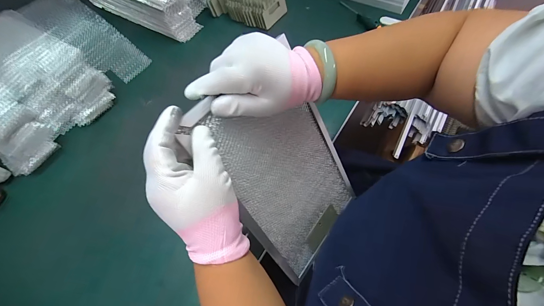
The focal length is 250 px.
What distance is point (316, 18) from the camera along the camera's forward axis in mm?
639

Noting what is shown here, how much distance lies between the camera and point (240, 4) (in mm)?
579

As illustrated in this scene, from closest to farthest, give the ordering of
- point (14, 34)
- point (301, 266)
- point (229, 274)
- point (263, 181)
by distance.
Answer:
point (229, 274)
point (263, 181)
point (301, 266)
point (14, 34)

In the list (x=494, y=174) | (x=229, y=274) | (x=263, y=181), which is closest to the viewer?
(x=494, y=174)

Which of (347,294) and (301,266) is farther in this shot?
(301,266)

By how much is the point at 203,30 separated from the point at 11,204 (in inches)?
20.44

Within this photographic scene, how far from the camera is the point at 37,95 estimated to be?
43.4 centimetres

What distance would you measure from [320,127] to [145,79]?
38.1 centimetres

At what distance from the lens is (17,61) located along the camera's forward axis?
0.436 meters

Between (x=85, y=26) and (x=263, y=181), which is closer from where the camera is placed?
(x=263, y=181)

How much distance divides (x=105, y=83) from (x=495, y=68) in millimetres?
599

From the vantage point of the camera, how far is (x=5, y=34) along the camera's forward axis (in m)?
0.470

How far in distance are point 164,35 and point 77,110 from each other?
0.269 metres

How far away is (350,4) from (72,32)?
60.4 centimetres

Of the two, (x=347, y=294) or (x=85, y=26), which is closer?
(x=347, y=294)

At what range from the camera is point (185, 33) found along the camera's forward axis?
0.589 metres

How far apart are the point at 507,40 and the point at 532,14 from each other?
0.076 ft

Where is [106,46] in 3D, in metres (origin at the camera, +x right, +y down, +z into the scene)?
(-0.306, -0.196, 0.459)

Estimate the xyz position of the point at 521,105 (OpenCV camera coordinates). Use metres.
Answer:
(0.208, -0.039, 0.211)

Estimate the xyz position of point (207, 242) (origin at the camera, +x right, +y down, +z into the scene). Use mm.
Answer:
(-58, 80, 219)

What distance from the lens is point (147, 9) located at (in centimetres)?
56.3

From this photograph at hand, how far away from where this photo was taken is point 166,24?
560 mm

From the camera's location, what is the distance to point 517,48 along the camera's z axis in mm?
215
